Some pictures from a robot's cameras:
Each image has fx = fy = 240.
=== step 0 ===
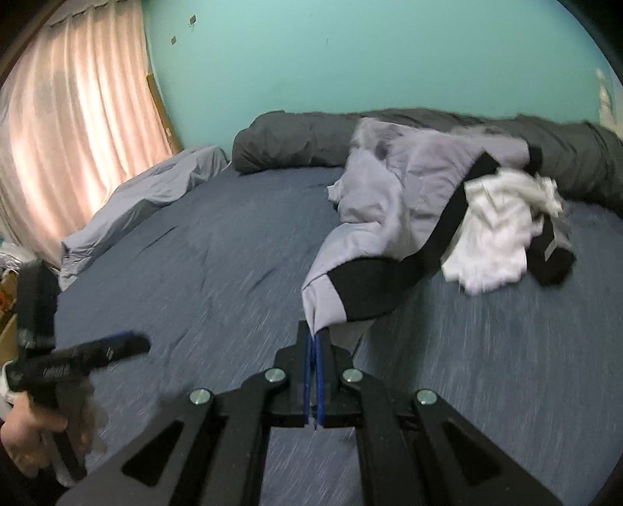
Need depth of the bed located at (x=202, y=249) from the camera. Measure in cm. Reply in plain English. The camera's distance to the bed located at (x=202, y=249) comes out to 58.2 cm.
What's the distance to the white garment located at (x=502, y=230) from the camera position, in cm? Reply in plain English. The white garment located at (x=502, y=230) appears at a camera distance of 30.7 cm.
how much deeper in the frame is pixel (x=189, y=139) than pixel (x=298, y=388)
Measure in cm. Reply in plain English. Taking pixel (x=298, y=388) as the reference, pixel (x=189, y=139) is farther away by 141.6 cm.
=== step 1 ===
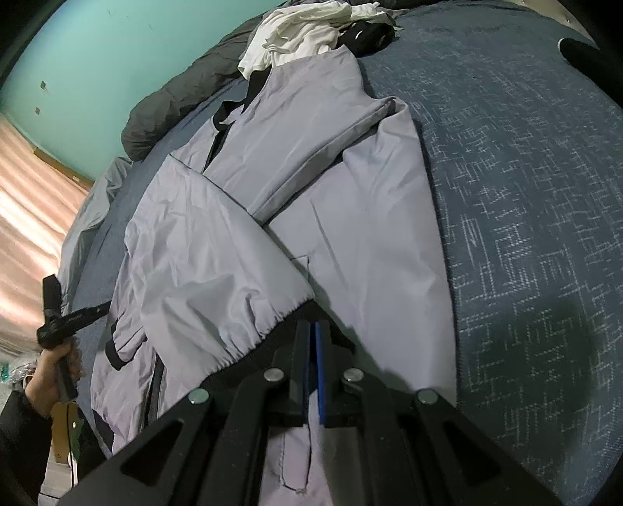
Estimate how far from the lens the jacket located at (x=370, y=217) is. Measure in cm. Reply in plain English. The depth of the jacket located at (x=370, y=217) is 13.5 cm.
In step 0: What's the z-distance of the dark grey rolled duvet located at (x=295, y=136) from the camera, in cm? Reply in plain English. The estimated depth of the dark grey rolled duvet located at (x=295, y=136) from the camera is 82.8 cm.
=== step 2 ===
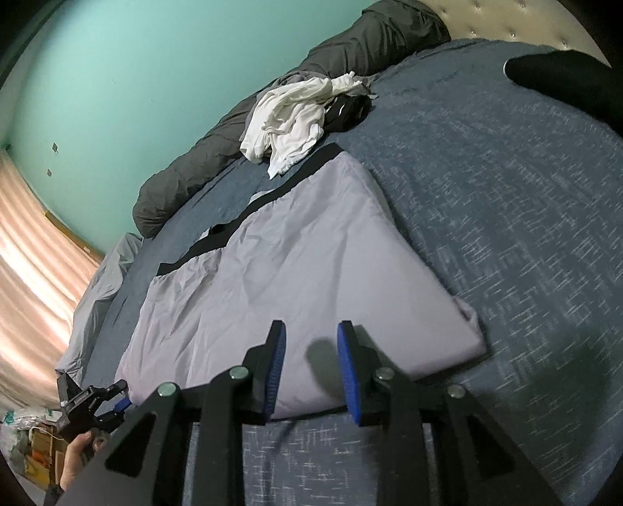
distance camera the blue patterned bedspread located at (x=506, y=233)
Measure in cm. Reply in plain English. The camera is separated from the blue patterned bedspread located at (x=506, y=233) by 12.4 cm.
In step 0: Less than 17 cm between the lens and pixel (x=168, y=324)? no
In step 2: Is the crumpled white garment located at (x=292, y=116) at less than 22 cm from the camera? no
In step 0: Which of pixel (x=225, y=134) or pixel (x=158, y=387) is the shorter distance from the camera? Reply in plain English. Between pixel (x=225, y=134) and pixel (x=158, y=387), the one that comes first in depth is pixel (x=158, y=387).
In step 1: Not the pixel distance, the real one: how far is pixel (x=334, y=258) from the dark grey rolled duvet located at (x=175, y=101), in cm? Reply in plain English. A string stretched from pixel (x=334, y=258) to the dark grey rolled duvet located at (x=175, y=101) would measure 104.0 cm.
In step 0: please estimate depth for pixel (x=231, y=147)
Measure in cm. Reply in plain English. The z-distance from the camera to pixel (x=231, y=147) is 135.7 cm.
